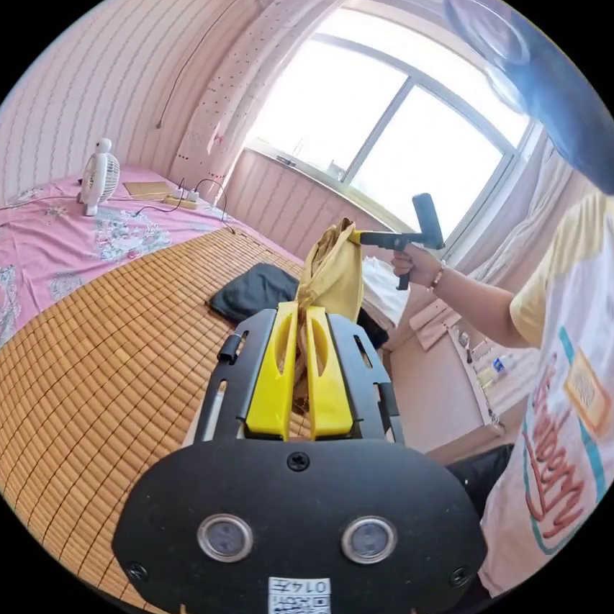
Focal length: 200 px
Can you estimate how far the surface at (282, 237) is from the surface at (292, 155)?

697 mm

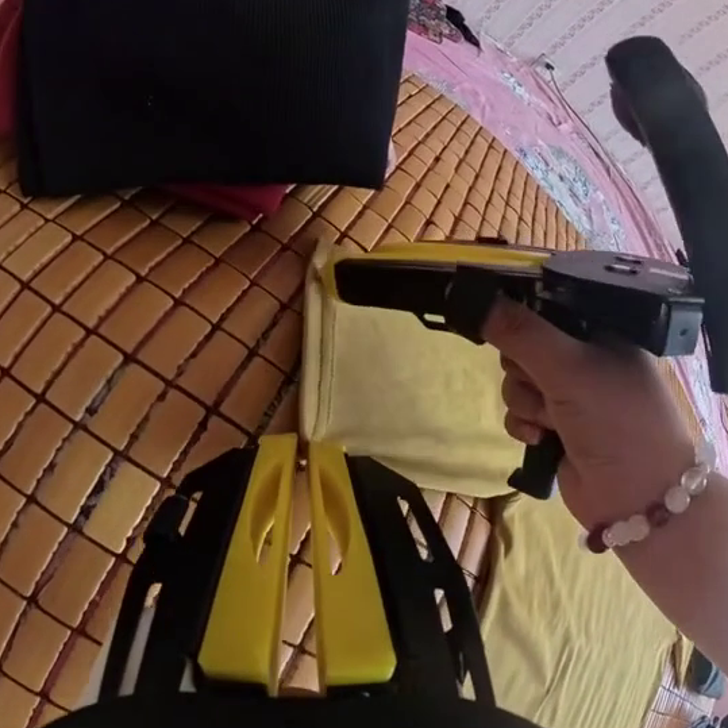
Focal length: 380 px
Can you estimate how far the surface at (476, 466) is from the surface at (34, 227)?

313 mm

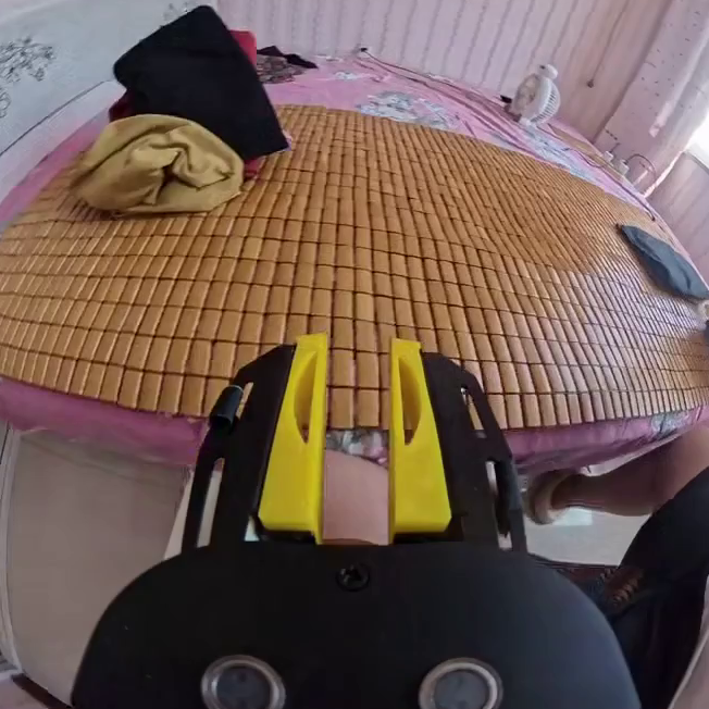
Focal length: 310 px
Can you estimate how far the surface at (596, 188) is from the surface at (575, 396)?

972 mm

